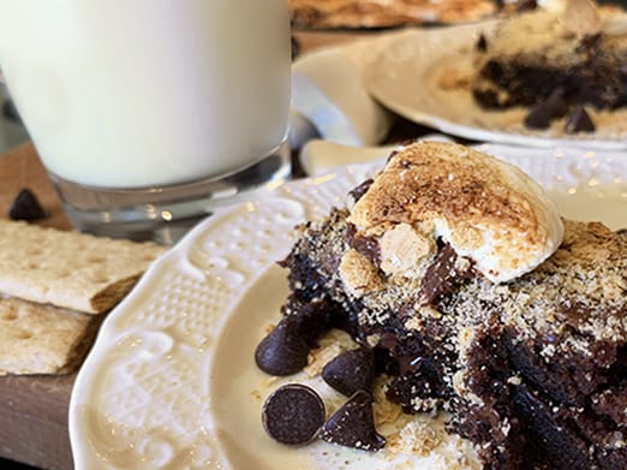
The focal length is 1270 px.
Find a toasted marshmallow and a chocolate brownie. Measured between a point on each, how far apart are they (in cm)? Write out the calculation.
Toasted marshmallow: at (464, 207), depth ≈ 24.3 cm
Chocolate brownie: at (536, 327), depth ≈ 23.1 cm
Difference in the image plane ≈ 2.6 cm
Depth difference = 24.3 − 23.1 = 1.2 cm
Total distance = √(difference in the image plane² + depth difference²) = √(2.6² + 1.2²) = 2.9 cm
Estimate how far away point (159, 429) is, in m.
0.240
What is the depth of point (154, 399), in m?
0.247
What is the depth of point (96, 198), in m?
0.312
